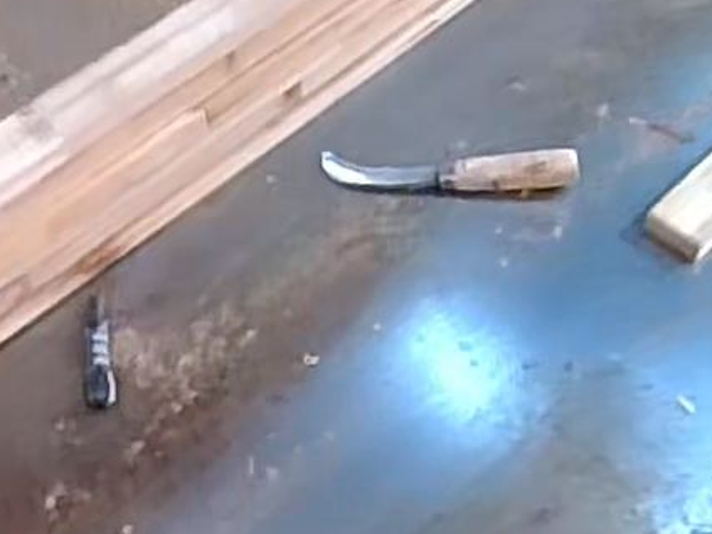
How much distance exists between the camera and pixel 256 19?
0.776 metres

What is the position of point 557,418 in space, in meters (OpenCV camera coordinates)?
(0.127, 0.095, 0.732)

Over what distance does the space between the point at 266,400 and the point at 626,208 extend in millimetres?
285

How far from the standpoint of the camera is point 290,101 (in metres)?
0.848

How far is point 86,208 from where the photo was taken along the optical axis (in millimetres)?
753

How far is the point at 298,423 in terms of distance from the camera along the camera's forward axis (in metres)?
0.733

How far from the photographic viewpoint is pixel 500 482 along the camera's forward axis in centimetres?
70.8

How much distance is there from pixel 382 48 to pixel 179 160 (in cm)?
19.5

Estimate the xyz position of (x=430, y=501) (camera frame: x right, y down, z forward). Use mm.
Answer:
(45, 141, 701)

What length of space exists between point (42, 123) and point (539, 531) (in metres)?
0.393

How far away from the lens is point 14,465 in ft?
2.375

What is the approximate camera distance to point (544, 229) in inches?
31.89

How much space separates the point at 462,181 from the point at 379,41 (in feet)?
0.458

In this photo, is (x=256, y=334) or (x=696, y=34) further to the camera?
(x=696, y=34)

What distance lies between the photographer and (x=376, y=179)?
84.3cm

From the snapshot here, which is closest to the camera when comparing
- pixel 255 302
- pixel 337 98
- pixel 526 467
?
pixel 526 467

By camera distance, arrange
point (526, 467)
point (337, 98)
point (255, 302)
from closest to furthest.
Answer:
point (526, 467) < point (255, 302) < point (337, 98)

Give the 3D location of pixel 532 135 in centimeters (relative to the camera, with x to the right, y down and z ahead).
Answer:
(13.1, -9.7, 86.5)

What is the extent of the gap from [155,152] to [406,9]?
23.5cm

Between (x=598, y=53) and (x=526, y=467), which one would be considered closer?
(x=526, y=467)

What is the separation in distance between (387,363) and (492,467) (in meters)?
0.097

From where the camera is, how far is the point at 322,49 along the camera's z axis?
2.742 ft
